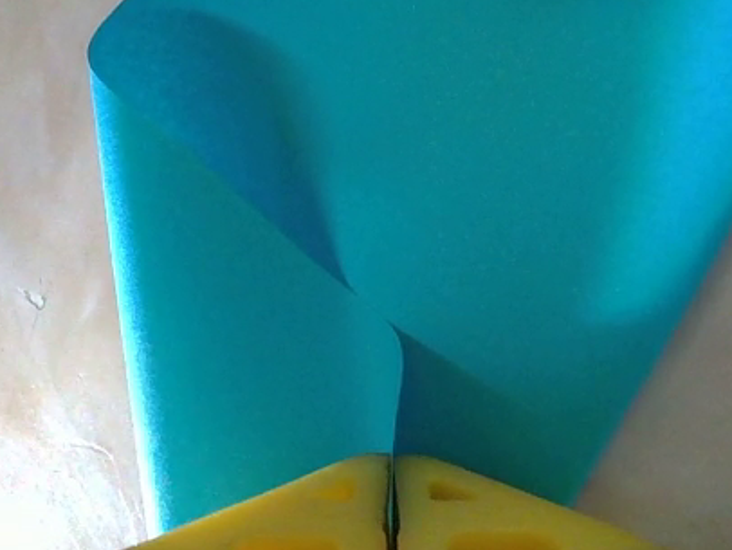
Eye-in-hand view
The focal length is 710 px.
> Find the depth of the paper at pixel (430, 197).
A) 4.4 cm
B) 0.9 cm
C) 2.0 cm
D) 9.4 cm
D
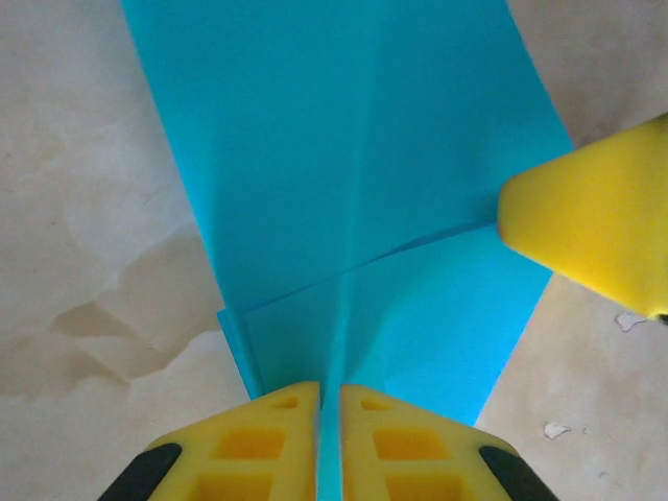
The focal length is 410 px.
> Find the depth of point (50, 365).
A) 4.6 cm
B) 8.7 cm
B
